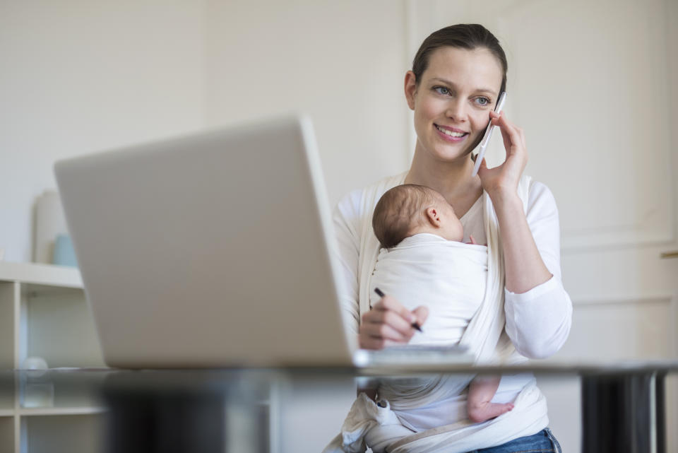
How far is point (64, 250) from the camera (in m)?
2.779
